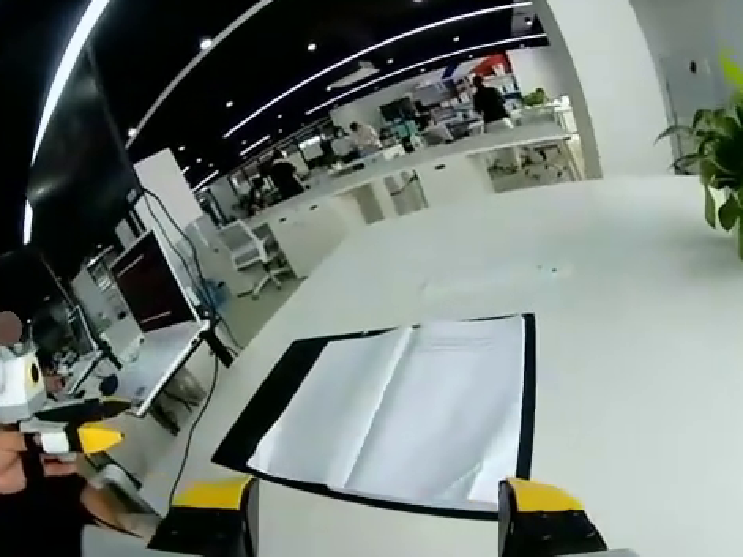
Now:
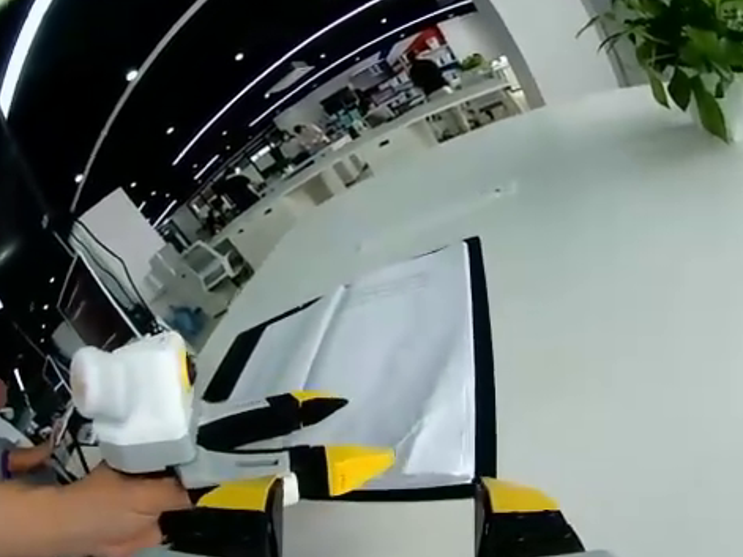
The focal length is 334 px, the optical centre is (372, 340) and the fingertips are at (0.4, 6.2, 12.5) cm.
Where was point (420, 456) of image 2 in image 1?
[478, 489]
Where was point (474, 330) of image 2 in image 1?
[522, 399]
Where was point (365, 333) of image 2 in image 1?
[434, 380]
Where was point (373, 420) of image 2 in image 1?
[440, 456]
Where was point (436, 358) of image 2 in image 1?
[493, 417]
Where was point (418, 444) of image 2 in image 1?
[478, 480]
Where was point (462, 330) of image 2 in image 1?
[514, 398]
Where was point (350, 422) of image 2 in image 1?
[420, 454]
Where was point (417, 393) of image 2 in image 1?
[477, 442]
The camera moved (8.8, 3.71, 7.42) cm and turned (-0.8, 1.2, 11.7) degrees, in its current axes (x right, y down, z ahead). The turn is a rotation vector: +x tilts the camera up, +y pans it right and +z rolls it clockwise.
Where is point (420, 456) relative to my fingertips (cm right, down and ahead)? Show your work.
Same point in image 1: (478, 489)
Lens distortion: too large to triangulate
Depth by eye ≈ 21.5 cm
Right of the camera ≈ 3.3 cm
Down from the camera ≈ 7.9 cm
Offset = (right, down, depth) - fingertips = (3.3, 7.9, 21.5) - (0.4, 6.2, 12.5) = (2.9, 1.7, 9.0) cm
Would closing now pinch that exact spot? no
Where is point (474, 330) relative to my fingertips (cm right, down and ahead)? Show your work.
Same point in image 1: (522, 399)
Lens distortion: too large to triangulate
Depth by eye ≈ 28.5 cm
Right of the camera ≈ 9.0 cm
Down from the camera ≈ -0.8 cm
Offset = (right, down, depth) - fingertips = (9.0, -0.8, 28.5) - (0.4, 6.2, 12.5) = (8.6, -7.0, 16.0) cm
Would closing now pinch that exact spot? no
